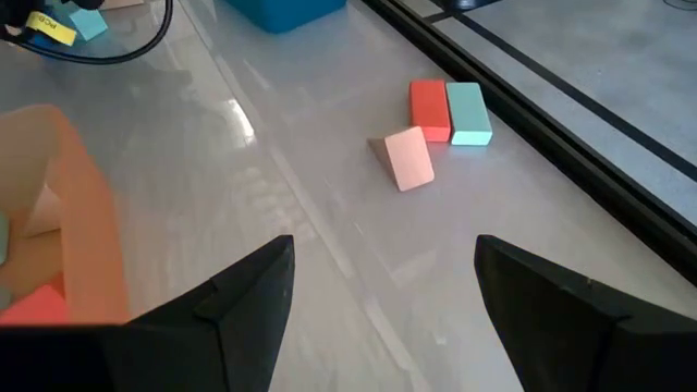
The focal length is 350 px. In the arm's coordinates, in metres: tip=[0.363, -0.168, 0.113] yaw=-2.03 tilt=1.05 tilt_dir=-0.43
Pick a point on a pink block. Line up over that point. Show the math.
Pink block: at (411, 160)
Where the gripper would land: (374, 356)
Error right in the picture ≈ 0.031 m
Error up in the picture ≈ 0.128 m
Picture right, in the arm's axes = (cos(yaw), sin(yaw)) = (cos(-2.03), sin(-2.03)) = (-0.443, -0.896)
Picture up, in the arm's axes = (-sin(yaw), cos(yaw)) = (0.896, -0.443)
Move = error right × picture right + error up × picture up = 0.031 × (-0.443, -0.896) + 0.128 × (0.896, -0.443) = (0.101, -0.084) m
Target = tip + move = (0.363, -0.168) + (0.101, -0.084) = (0.464, -0.252) m
Distance to move = √(0.101² + (-0.084)²) = 0.131 m
Lined up already (within 0.02 m)? 0.131 ≥ 0.02, so no
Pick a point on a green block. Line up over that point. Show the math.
Green block: at (468, 112)
Where the gripper would land: (374, 356)
Error right in the picture ≈ 0.083 m
Error up in the picture ≈ 0.177 m
Picture right, in the arm's axes = (cos(yaw), sin(yaw)) = (cos(-2.03), sin(-2.03)) = (-0.443, -0.896)
Picture up, in the arm's axes = (-sin(yaw), cos(yaw)) = (0.896, -0.443)
Move = error right × picture right + error up × picture up = 0.083 × (-0.443, -0.896) + 0.177 × (0.896, -0.443) = (0.122, -0.153) m
Target = tip + move = (0.363, -0.168) + (0.122, -0.153) = (0.485, -0.321) m
Distance to move = √(0.122² + (-0.153)²) = 0.196 m
Lined up already (within 0.02 m)? 0.196 ≥ 0.02, so no
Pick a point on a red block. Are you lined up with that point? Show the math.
Red block: at (428, 109)
Where the gripper would land: (374, 356)
Error right in the picture ≈ 0.051 m
Error up in the picture ≈ 0.181 m
Picture right, in the arm's axes = (cos(yaw), sin(yaw)) = (cos(-2.03), sin(-2.03)) = (-0.443, -0.896)
Picture up, in the arm's axes = (-sin(yaw), cos(yaw)) = (0.896, -0.443)
Move = error right × picture right + error up × picture up = 0.051 × (-0.443, -0.896) + 0.181 × (0.896, -0.443) = (0.140, -0.126) m
Target = tip + move = (0.363, -0.168) + (0.140, -0.126) = (0.503, -0.294) m
Distance to move = √(0.140² + (-0.126)²) = 0.188 m
Lined up (within 0.02 m)? 0.188 ≥ 0.02, so no
